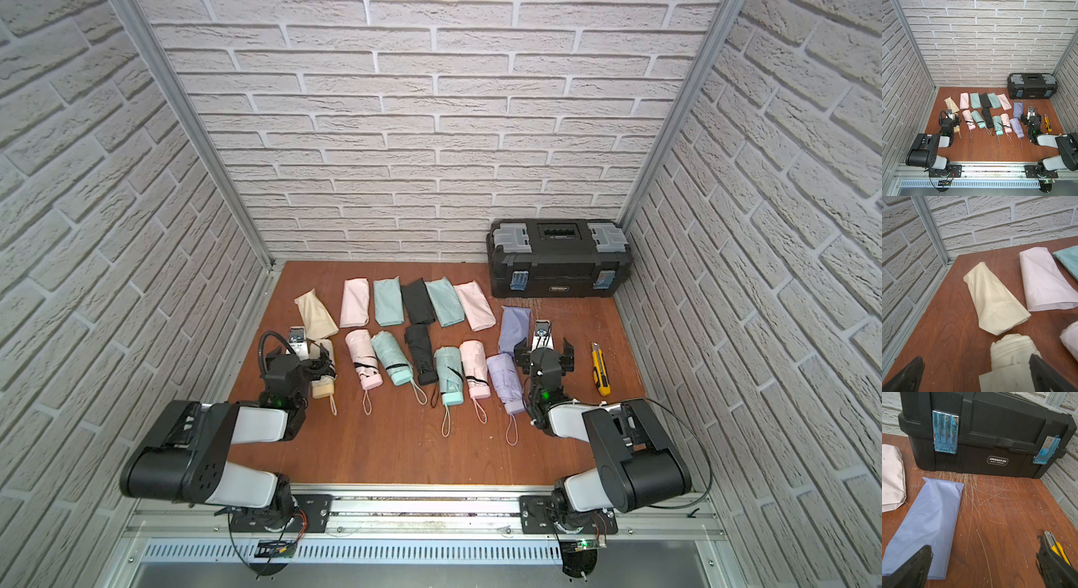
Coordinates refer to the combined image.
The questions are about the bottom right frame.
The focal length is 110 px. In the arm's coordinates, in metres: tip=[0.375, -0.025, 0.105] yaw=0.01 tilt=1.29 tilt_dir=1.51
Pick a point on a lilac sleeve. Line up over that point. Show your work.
Lilac sleeve: pixel (929, 524)
Where the gripper would land: (970, 577)
Error right in the image ≈ -0.076 m
Error up in the image ≈ 0.057 m
Image right, in the arm's axes = (cos(yaw), sin(yaw)) = (cos(0.01), sin(0.01)) = (1.000, 0.010)
Image up, in the arm's axes = (-sin(yaw), cos(yaw)) = (-0.010, 1.000)
Move = error right × image right + error up × image up = -0.076 × (1.000, 0.010) + 0.057 × (-0.010, 1.000) = (-0.077, 0.056) m
New position = tip + move = (0.375, -0.025) + (-0.077, 0.056) = (0.298, 0.031) m
Distance to move = √((-0.077)² + 0.056²) = 0.095 m
Lined up to begin with (within 0.02 m)? 0.095 ≥ 0.02, so no
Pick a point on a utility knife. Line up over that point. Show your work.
Utility knife: pixel (1058, 548)
Where the gripper would land: (970, 577)
Error right in the image ≈ 0.176 m
Error up in the image ≈ 0.053 m
Image right, in the arm's axes = (cos(yaw), sin(yaw)) = (cos(0.01), sin(0.01)) = (1.000, 0.010)
Image up, in the arm's axes = (-sin(yaw), cos(yaw)) = (-0.010, 1.000)
Move = error right × image right + error up × image up = 0.176 × (1.000, 0.010) + 0.053 × (-0.010, 1.000) = (0.175, 0.055) m
New position = tip + move = (0.375, -0.025) + (0.175, 0.055) = (0.550, 0.030) m
Distance to move = √(0.175² + 0.055²) = 0.183 m
Lined up to begin with (within 0.02 m)? 0.183 ≥ 0.02, so no
